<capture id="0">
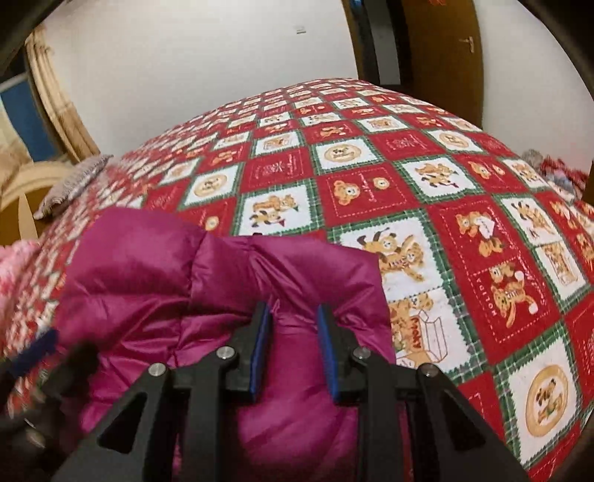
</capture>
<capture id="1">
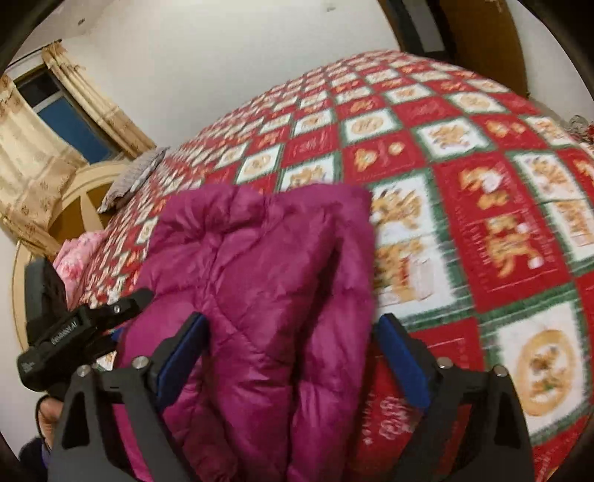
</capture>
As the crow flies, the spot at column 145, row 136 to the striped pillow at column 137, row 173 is 29 inches.
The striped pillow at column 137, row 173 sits 49 inches from the camera.
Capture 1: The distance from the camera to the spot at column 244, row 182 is 15 inches.
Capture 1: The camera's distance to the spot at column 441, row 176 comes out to 7 inches.
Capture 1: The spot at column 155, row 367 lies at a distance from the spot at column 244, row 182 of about 14 inches.
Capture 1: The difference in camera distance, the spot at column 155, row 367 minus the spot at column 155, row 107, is -57 inches.
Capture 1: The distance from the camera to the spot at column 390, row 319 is 4 inches.
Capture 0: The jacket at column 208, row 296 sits 5 inches from the camera.
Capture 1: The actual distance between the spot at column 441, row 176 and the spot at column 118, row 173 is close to 81 inches.
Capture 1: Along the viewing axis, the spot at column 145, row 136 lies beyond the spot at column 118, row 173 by 10 inches.
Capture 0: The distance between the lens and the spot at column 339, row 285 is 5 inches.
